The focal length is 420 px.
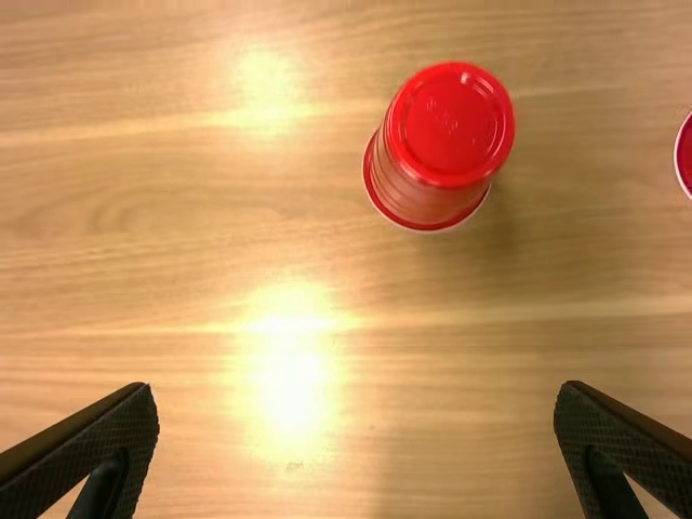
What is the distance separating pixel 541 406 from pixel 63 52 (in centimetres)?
46.0

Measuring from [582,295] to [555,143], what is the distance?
114mm

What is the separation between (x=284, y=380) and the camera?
1.075 feet

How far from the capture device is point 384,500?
0.324 m

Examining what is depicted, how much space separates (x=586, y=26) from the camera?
0.303 metres

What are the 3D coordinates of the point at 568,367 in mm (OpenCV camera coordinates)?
(162, 81, 312)

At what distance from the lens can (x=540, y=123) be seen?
0.307 metres

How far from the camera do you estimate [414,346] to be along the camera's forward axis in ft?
1.048

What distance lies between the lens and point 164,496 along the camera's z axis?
1.107ft

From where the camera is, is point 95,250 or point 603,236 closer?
point 603,236

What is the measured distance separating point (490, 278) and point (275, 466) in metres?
0.221

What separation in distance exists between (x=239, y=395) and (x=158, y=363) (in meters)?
0.070

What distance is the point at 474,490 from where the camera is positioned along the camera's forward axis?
0.319 metres

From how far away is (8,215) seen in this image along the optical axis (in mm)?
340

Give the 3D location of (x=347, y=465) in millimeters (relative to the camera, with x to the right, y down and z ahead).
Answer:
(-2, 161, 326)

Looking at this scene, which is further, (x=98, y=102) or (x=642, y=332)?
(x=98, y=102)

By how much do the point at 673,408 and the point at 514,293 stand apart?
0.468ft

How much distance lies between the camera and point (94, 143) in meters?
0.332

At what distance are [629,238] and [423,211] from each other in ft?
0.543

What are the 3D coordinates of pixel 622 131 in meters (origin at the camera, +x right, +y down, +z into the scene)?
(0.198, -0.092, 0.304)
